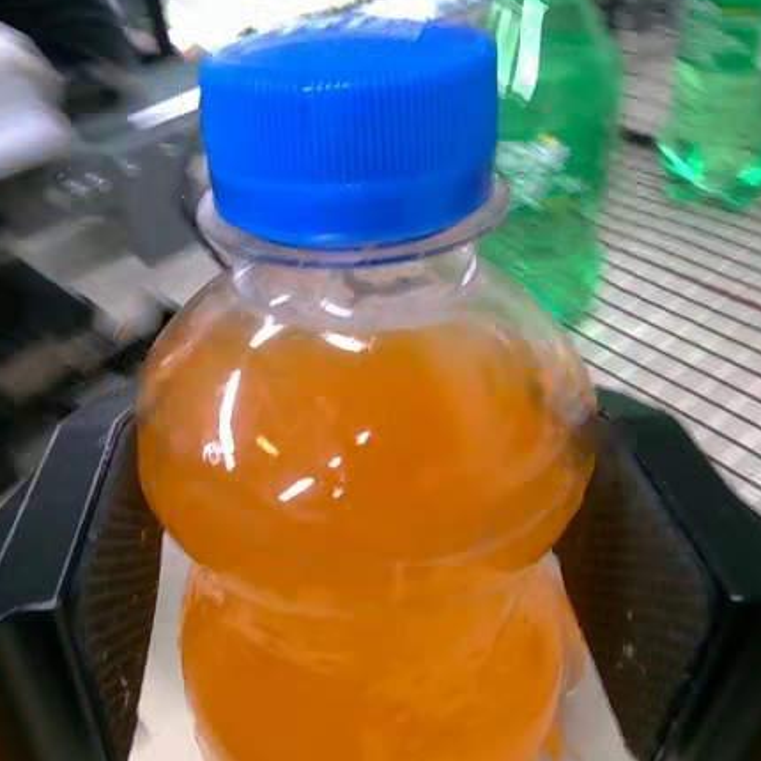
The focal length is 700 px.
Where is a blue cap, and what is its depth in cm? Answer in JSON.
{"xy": [347, 122], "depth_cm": 5.7}
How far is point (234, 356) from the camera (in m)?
0.07
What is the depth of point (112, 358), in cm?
16.4
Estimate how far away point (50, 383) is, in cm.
15.8
